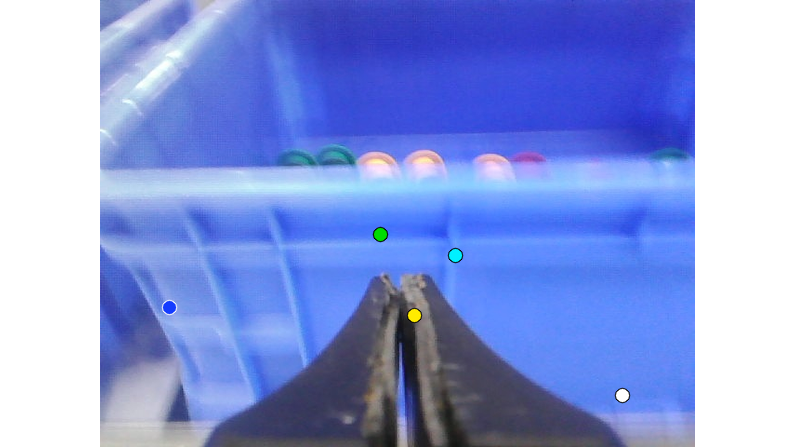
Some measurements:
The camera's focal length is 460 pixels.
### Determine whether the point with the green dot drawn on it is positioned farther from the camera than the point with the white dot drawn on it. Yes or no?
No.

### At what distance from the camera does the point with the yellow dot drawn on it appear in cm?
9.6

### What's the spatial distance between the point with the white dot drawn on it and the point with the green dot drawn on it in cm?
16.0

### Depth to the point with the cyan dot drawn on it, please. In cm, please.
17.1

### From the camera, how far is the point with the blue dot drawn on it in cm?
19.2

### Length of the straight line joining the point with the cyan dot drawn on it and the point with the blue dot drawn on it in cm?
12.0

